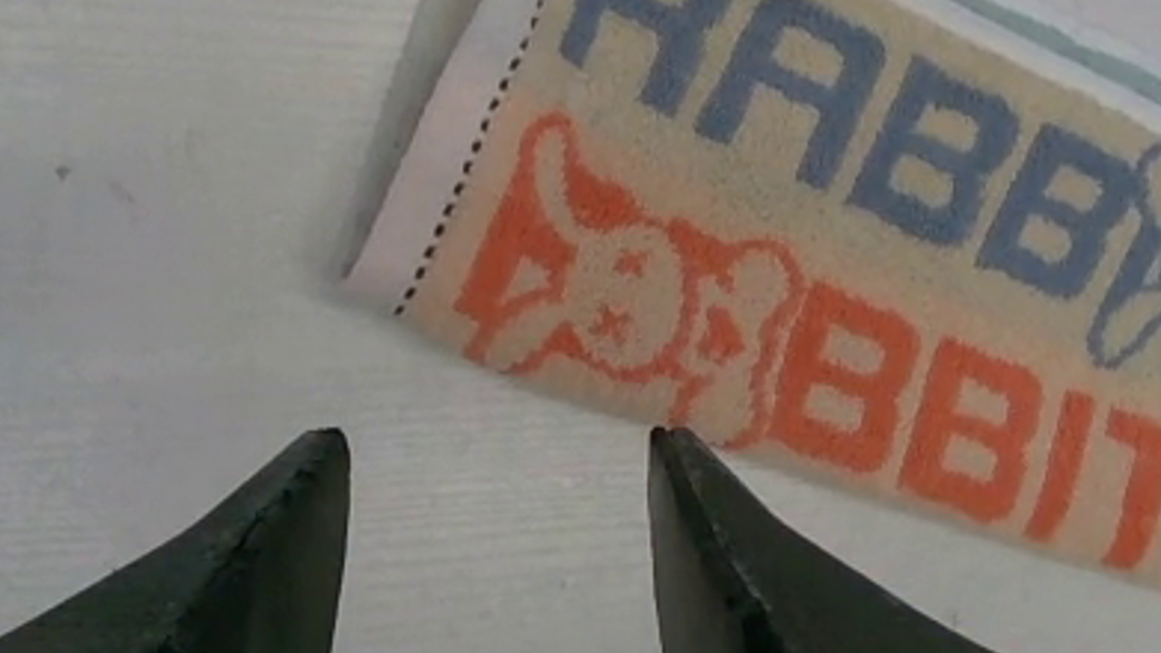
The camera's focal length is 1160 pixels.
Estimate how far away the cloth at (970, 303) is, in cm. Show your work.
Physical size ≈ 13.0 cm
Edges: (889, 498), (1081, 38)
Size in the image = sqrt((1081 - 889)^2 + (498 - 38)^2) = 498 px
Distance = focal length * physical size / size in the image = 1160 * 13.0 / 498 = 30.3 cm
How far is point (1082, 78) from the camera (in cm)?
30.0
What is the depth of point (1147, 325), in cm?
31.4
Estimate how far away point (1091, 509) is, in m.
0.32
